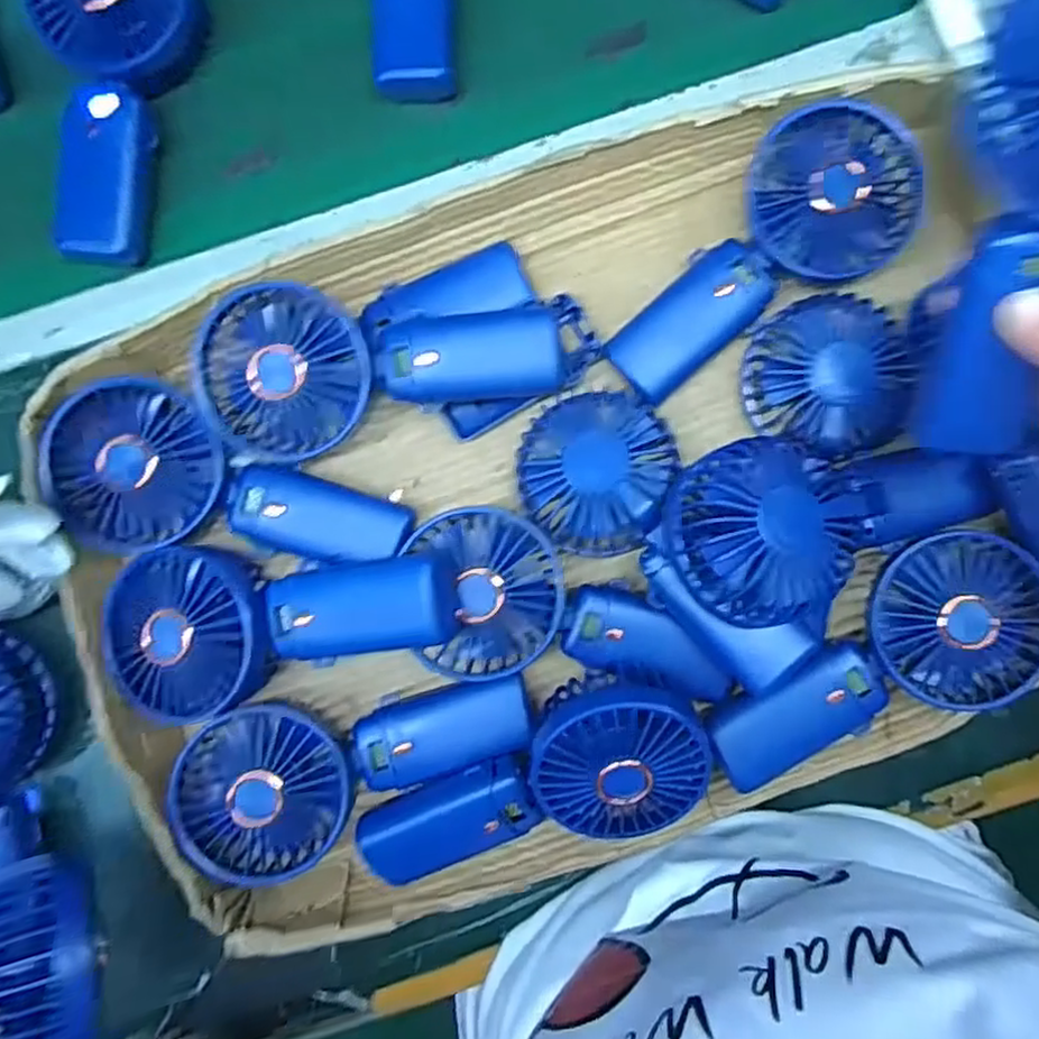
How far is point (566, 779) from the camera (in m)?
0.367
